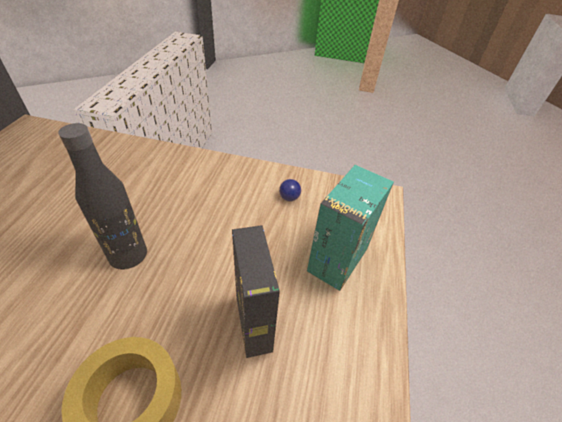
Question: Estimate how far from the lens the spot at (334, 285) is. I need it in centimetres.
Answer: Depth: 52.2 cm.

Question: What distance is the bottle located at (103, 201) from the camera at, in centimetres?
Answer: The depth is 42.9 cm.

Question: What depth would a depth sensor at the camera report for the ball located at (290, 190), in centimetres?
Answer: Roughly 62.2 cm from the viewpoint.

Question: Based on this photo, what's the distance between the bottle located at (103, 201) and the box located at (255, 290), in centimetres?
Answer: ~23.6 cm

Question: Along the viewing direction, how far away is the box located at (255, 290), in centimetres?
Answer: Somewhere near 33.8 cm.

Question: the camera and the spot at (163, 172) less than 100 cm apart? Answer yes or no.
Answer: yes

